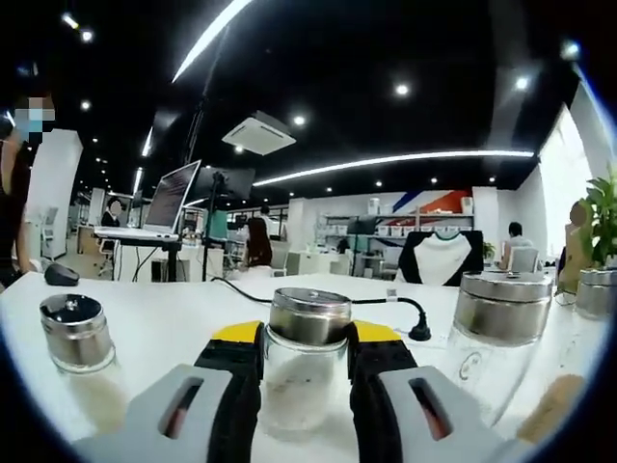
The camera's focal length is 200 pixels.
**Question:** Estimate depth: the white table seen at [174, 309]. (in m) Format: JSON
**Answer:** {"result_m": 0.276}

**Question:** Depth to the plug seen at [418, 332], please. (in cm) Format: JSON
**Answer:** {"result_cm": 23.2}

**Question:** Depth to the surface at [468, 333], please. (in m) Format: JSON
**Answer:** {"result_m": 0.057}

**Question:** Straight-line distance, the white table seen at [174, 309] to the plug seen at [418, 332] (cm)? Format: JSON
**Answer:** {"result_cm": 38.9}

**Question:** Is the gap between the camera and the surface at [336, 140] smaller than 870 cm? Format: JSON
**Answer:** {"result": true}

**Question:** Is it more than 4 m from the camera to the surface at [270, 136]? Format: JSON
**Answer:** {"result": false}

